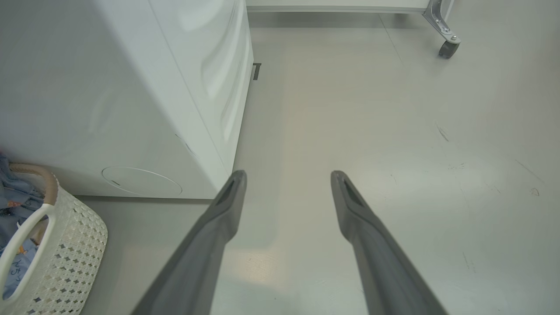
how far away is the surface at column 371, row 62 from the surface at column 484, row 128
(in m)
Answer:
0.332 m
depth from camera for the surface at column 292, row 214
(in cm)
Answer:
37.5 cm
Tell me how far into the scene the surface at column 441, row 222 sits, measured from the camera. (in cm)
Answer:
35.5 cm
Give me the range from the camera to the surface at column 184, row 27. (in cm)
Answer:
21.5 cm
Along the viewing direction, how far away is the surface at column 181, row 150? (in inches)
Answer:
9.6 in
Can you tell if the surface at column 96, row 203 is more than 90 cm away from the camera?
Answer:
nope
